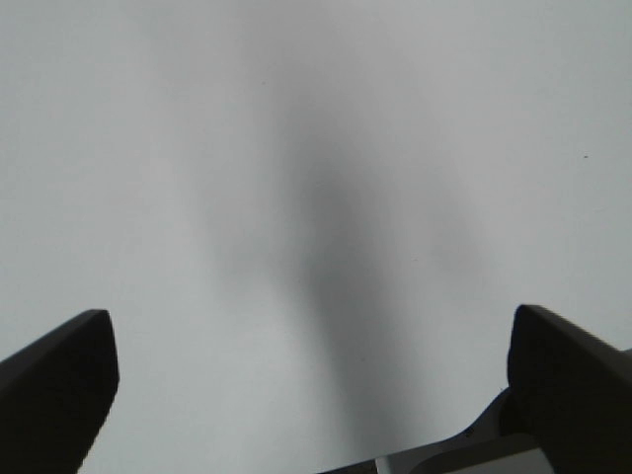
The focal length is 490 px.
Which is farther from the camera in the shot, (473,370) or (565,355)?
(473,370)

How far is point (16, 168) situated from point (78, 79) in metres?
0.05

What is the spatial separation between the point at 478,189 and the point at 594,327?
8.7 cm

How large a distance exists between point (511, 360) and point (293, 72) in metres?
0.17

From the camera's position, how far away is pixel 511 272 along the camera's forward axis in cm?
23.9

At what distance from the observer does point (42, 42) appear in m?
0.24

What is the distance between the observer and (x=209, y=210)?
0.24 metres

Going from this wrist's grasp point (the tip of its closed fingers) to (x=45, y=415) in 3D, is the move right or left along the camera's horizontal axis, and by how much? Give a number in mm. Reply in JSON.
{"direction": "left", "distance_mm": 50}

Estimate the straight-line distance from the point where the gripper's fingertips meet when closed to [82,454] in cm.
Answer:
5.5

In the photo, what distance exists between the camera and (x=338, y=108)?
0.24m

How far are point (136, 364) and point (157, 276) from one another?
0.04 metres

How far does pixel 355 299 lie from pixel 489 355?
7.0 cm

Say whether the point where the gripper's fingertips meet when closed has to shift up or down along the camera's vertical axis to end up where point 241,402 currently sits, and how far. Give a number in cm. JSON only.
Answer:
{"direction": "down", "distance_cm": 6.0}

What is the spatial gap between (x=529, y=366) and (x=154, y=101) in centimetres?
20.6

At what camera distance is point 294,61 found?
242mm

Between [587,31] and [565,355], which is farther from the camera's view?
[587,31]

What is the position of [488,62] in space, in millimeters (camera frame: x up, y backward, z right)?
(74, -239, 85)

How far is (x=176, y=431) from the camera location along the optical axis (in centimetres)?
24.2

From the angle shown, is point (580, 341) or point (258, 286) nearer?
point (580, 341)

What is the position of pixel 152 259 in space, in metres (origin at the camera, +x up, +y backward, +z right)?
(-0.022, -0.244, -0.080)

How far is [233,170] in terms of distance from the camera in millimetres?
243

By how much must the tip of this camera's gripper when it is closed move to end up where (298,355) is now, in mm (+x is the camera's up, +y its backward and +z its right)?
(-38, -121, -8)

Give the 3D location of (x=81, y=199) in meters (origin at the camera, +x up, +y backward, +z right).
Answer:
(0.008, -0.245, -0.116)

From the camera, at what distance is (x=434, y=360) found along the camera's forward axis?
0.789 feet

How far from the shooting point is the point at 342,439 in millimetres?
241
